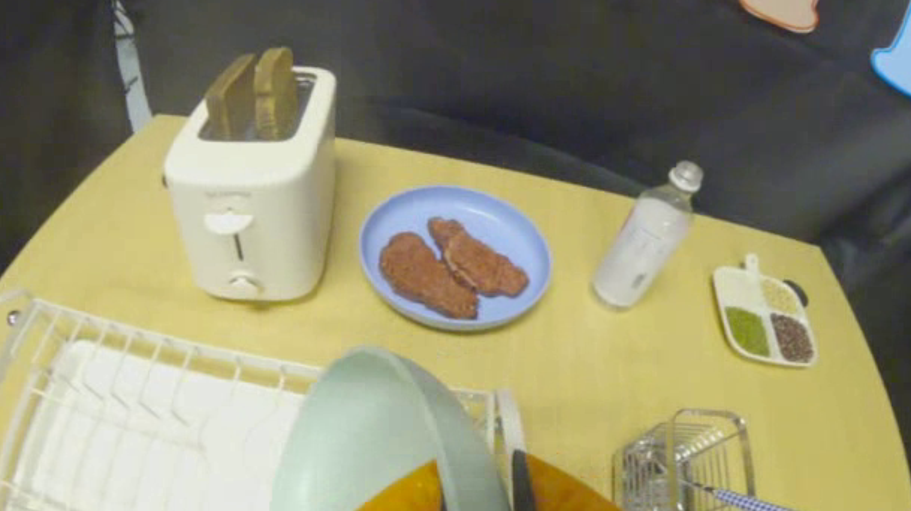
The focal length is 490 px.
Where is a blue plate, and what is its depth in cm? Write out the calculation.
Location: (501, 226)
Edge pixels: (361, 258), (549, 258)
Size in the image = 549 - 361 = 188 px
Physical size ≈ 20.4 cm
Depth = focal length · physical size / size in the image = 490 · 20.4 / 188 = 53.2 cm
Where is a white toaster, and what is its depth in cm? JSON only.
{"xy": [249, 186], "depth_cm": 32.7}
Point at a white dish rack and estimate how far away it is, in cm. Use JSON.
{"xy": [129, 425], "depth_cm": 29.7}
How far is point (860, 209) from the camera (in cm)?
72.4
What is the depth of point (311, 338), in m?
0.423
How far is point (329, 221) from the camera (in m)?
0.504
